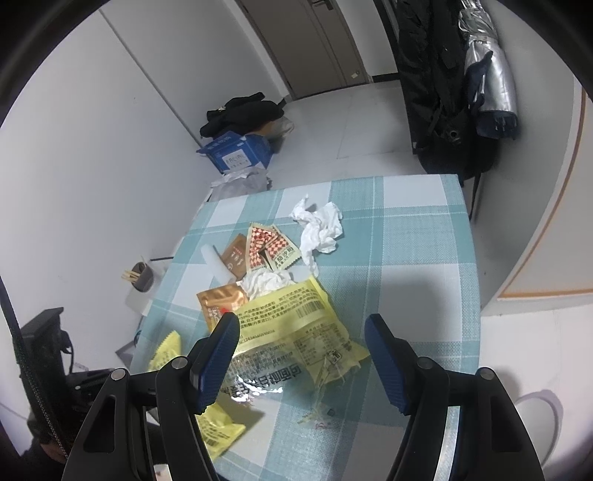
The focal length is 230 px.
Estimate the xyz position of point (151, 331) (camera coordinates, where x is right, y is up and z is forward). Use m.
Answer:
(-0.242, -0.119, 0.293)

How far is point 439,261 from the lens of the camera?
18.3cm

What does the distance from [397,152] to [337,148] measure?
0.342 meters

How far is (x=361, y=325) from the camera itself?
18.6cm

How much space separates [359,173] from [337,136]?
0.441m

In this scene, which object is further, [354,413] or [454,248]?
[454,248]

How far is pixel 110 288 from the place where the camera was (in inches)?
28.64

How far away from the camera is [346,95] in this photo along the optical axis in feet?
5.334

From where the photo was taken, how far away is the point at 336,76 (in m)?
1.731

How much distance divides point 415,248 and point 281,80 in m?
2.481

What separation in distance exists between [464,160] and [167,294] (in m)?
0.545

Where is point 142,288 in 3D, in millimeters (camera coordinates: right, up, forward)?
(-621, -122, 725)

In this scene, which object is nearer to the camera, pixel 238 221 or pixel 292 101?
pixel 238 221

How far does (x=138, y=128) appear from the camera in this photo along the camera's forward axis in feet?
2.552

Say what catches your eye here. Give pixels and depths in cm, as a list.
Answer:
- white tissue [319, 229]: 22.7 cm

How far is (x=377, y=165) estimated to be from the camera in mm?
932

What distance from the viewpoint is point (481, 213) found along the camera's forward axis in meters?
0.439

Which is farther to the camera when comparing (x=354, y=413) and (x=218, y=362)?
(x=354, y=413)
